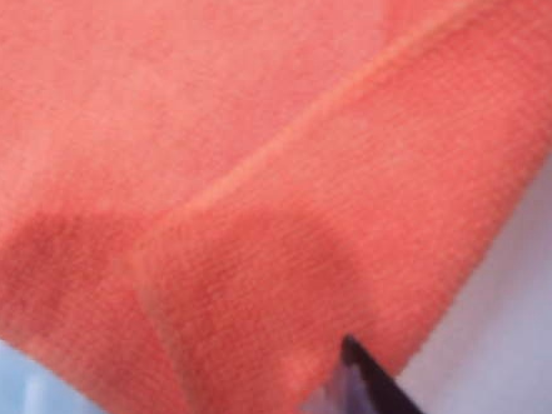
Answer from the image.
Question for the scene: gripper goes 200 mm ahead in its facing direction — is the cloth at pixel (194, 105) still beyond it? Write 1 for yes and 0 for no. 0
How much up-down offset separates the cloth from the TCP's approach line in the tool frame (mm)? 11 mm up
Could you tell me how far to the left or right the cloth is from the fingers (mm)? 6 mm to the right
